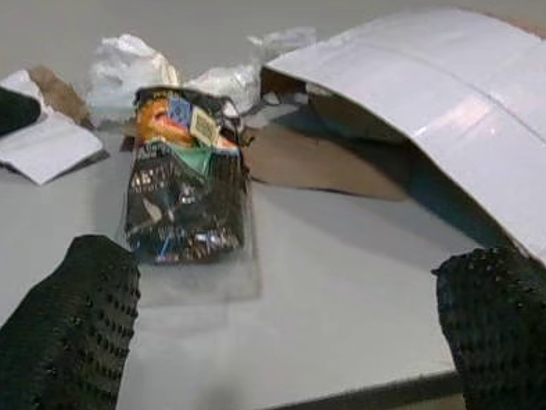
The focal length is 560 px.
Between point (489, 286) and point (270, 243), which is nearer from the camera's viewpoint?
point (489, 286)

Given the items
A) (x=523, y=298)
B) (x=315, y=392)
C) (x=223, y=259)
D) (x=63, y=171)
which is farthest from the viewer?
(x=63, y=171)

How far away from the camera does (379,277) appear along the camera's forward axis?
0.234m

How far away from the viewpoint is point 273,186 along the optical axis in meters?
0.285

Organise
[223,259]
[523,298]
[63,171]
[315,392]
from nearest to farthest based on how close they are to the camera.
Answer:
1. [523,298]
2. [315,392]
3. [223,259]
4. [63,171]

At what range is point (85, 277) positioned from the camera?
8.0 centimetres

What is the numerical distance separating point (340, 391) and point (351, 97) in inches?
5.19

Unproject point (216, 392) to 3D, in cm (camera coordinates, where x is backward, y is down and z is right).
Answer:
(-18.4, 6.2, -1.9)

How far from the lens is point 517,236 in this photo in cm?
22.5

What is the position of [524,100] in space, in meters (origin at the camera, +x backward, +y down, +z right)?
(-0.267, -0.048, 0.116)

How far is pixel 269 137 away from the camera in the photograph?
1.038ft

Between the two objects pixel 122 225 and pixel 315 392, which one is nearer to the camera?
pixel 315 392

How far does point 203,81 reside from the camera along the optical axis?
0.337 metres

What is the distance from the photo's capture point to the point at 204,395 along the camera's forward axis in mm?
183

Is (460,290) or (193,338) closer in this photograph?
(460,290)

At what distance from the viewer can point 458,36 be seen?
0.306m

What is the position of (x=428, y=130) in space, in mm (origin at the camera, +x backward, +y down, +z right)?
(-245, -32, 66)

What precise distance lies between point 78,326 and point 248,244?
16.3 cm

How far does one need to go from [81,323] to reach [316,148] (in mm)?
244

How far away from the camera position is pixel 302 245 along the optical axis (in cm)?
24.8

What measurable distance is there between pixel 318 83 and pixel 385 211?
0.069m

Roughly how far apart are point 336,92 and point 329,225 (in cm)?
6.1

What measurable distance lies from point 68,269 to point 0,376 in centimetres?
2.3
